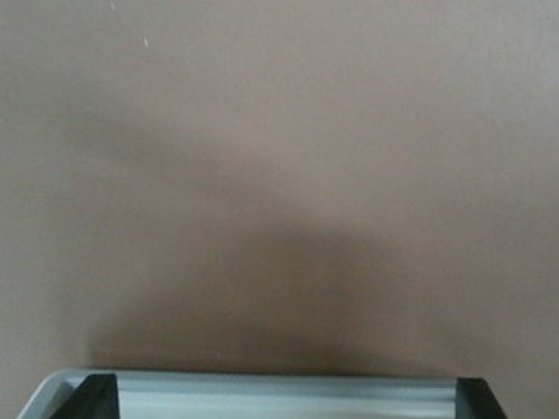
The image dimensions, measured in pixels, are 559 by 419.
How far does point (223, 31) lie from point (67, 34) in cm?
8.6

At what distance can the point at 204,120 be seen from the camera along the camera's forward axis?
33.0 cm

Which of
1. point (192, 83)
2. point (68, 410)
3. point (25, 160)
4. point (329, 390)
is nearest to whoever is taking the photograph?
point (68, 410)

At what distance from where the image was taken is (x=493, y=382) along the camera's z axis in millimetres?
376

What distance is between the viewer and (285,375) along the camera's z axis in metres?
0.39

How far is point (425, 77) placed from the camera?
1.022 feet

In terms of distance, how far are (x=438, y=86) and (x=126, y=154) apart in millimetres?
184

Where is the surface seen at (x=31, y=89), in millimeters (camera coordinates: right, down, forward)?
(-140, -68, 333)

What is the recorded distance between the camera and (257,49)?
1.030 ft

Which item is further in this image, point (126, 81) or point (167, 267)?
point (167, 267)

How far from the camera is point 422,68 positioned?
12.21 inches

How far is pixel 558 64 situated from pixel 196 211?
224 mm

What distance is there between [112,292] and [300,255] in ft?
0.40

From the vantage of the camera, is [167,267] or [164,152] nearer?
[164,152]

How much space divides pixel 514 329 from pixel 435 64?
17.9 cm

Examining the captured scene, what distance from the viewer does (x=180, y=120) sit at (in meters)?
0.33

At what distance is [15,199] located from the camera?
357 millimetres

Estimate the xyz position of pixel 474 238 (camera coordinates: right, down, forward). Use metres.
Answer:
(0.119, 0.017, 0.342)

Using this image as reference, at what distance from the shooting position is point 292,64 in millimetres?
315

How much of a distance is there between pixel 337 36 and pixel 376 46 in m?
0.02

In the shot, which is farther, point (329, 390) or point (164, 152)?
point (329, 390)

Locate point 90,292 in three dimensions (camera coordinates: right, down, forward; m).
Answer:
(-0.120, 0.053, 0.375)

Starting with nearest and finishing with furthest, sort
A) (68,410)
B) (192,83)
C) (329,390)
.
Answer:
1. (68,410)
2. (192,83)
3. (329,390)
